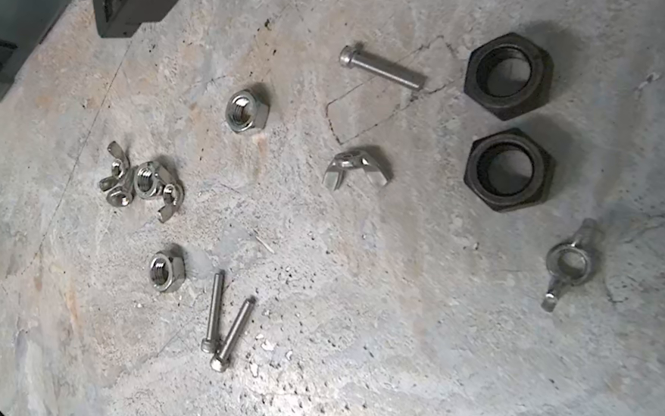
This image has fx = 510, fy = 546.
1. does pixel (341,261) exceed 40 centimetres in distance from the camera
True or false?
False.
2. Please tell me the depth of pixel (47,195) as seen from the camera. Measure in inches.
12.6 inches.
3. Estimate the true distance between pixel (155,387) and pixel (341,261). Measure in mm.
127 millimetres.
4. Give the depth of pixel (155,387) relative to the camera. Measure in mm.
267 millimetres.
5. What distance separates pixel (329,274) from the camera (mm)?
227 millimetres.
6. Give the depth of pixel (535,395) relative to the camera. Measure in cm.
19.4 centimetres.
